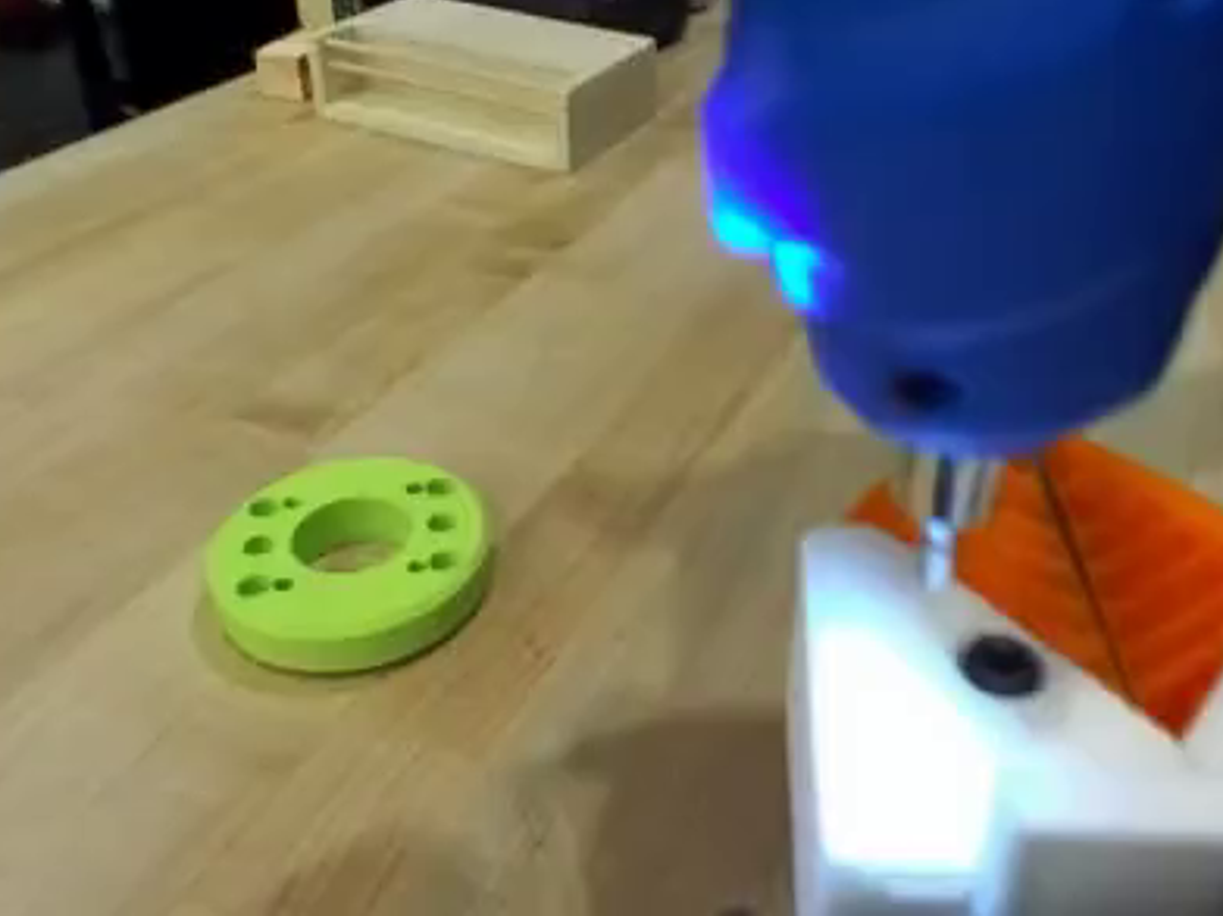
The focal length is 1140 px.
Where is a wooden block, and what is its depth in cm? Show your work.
Pixel: (523, 89)
Endpoints: (315, 48), (653, 114)
Size in pixels = √((653 − 315)² + (114 − 48)²) = 344 px
True size ≈ 21.2 cm
Distance from the camera = focal length × true size / size in pixels = 1140 × 21.2 / 344 = 70.3 cm
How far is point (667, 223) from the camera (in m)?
0.625
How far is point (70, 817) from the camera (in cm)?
30.7
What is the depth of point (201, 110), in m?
0.718
